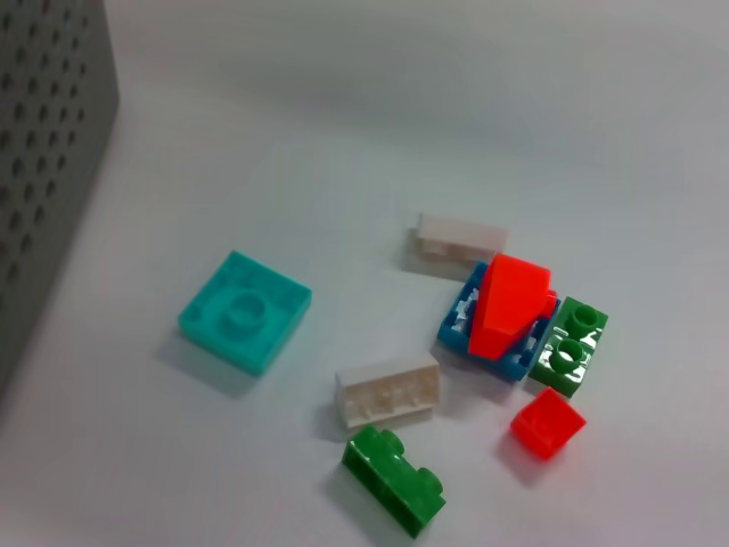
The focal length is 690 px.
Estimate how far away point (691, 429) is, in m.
0.230
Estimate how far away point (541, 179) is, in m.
0.284
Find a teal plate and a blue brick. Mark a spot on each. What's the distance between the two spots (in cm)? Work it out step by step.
Teal plate: pixel (245, 311), depth ≈ 22.6 cm
Blue brick: pixel (509, 364), depth ≈ 22.5 cm
Offset in the image plane ≈ 8.8 cm
Depth offset = 22.6 − 22.5 = 0.1 cm
Distance = √(offset in the image plane² + depth offset²) = √(8.8² + 0.1²) = 8.8 cm
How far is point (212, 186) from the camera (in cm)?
26.5
